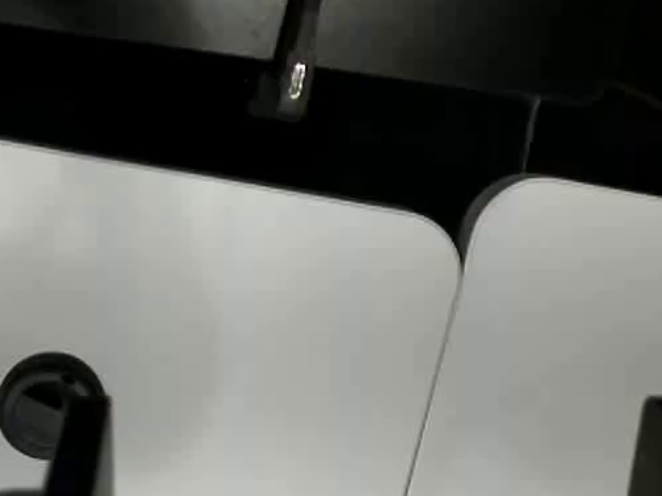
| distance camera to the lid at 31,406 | 660 mm |
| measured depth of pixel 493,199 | 731 mm |
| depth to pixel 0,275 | 656 mm |
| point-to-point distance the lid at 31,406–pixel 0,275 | 96 mm |
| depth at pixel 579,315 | 763 mm |
